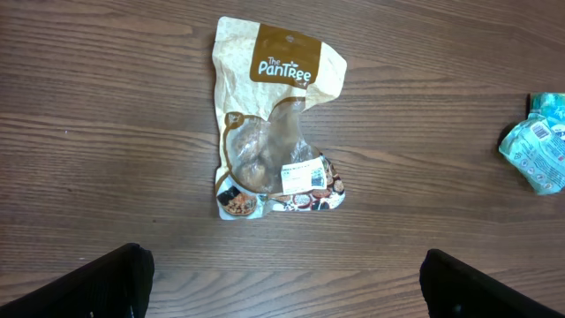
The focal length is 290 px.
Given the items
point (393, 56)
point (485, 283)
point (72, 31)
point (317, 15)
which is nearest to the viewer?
point (485, 283)

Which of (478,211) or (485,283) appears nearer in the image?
(485,283)

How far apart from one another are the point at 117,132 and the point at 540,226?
2.089 feet

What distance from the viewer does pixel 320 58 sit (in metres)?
0.300

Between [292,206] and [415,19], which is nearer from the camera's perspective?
[292,206]

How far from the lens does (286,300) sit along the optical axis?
0.357m

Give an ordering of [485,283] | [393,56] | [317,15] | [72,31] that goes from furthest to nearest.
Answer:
1. [393,56]
2. [317,15]
3. [72,31]
4. [485,283]

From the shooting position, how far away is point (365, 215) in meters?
0.385

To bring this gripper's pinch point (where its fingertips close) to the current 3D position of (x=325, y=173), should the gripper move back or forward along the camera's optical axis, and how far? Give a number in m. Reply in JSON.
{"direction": "forward", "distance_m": 0.220}

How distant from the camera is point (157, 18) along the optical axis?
322 mm

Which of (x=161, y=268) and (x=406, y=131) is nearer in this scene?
(x=161, y=268)

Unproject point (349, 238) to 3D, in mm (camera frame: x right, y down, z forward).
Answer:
(86, 103, 379)

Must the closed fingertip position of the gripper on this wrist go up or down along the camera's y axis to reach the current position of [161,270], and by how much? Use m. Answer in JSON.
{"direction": "down", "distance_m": 0.091}

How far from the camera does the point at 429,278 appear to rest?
0.091m

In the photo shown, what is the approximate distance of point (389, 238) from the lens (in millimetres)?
394

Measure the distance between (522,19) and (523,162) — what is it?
0.233 metres

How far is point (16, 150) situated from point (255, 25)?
0.275 m

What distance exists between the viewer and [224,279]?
33.9 cm

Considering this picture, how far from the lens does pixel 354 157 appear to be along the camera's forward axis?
0.382 m

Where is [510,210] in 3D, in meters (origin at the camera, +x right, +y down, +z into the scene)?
(0.360, 0.081, 0.450)

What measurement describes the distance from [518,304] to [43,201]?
0.379m

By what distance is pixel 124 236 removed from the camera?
31.2 centimetres

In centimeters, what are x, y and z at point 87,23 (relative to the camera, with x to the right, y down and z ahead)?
(-21.0, -14.6, 30.5)

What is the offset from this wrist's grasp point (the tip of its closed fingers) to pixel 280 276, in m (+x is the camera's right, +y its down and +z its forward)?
(-0.003, 0.110, 0.260)

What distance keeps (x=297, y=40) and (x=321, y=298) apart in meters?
0.313

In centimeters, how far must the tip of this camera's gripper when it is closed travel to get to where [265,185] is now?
22.4

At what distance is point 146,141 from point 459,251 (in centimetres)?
45.5
